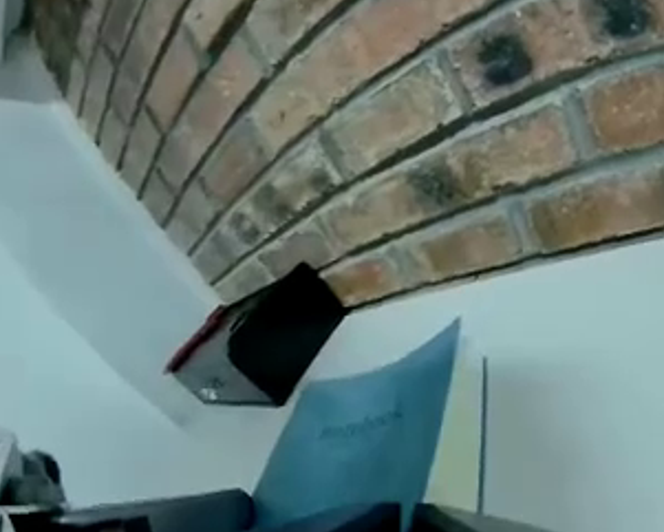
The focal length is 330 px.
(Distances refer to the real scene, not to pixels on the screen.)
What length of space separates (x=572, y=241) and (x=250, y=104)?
0.302m

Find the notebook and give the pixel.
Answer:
[362,420]

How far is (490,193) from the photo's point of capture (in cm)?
23.5

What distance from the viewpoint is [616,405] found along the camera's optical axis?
10.4 centimetres

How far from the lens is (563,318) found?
171 mm

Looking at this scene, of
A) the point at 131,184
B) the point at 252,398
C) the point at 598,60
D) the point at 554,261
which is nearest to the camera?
the point at 598,60

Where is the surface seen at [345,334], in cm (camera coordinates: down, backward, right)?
(7.3, -35.8, 1.3)

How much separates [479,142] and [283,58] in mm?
172

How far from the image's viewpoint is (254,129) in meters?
0.329

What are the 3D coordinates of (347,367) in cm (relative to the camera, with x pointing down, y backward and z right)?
(9.1, -29.5, 1.2)

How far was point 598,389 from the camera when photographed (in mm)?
117

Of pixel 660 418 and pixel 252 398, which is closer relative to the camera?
pixel 660 418

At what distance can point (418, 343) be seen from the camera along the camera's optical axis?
25.5 centimetres

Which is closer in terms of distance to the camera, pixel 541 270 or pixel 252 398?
pixel 541 270

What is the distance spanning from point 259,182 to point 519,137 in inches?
10.08

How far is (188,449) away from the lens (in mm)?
390

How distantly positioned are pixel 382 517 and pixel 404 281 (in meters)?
0.263

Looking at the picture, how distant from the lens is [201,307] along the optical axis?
1.804ft
